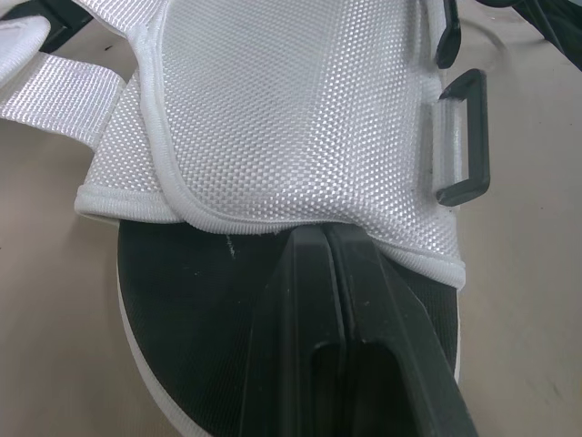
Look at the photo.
1. Which object, pixel (521, 108) or pixel (356, 240), has more distance to the camera?
pixel (521, 108)
2. Tell me how far into the scene pixel (407, 152) sits, measured from the camera. I need it in inches. Just the number.
4.0
3. What distance is pixel (352, 273) from the camera at, in inches? Just the number.
2.5
4. More than 9 in between the camera and pixel (72, 97)? Reply YES or NO.
NO
5. Estimate the camera's range to pixel (466, 399). I need it in inches. Just the number.
3.8
6. What's the distance to pixel (532, 180) from the camera position, in inches? Just the number.
5.9
7. Give an estimate of the distance between pixel (532, 180) and pixel (466, 399). I need it in inches. Just the number.
4.0
